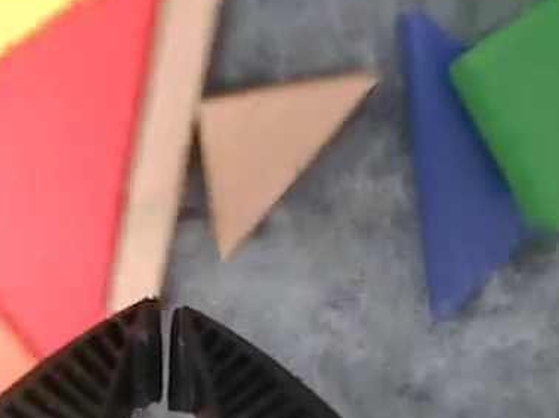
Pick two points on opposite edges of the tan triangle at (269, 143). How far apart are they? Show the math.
Actual span ≈ 2.3 cm
Edge pixels: (215, 96), (302, 171)
Apparent span = sqrt((302 - 215)^2 + (171 - 96)^2) = 115 px
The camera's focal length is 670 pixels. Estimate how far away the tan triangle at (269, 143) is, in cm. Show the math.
Depth = focal length * actual span / apparent span = 670 * 2.3 / 115 = 13.4 cm
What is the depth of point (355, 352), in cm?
15.6
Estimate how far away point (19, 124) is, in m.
0.131
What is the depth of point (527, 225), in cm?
13.7
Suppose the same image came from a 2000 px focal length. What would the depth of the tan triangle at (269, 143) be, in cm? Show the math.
Depth = focal length * actual span / apparent span = 2000 * 2.3 / 115 = 40.0 cm
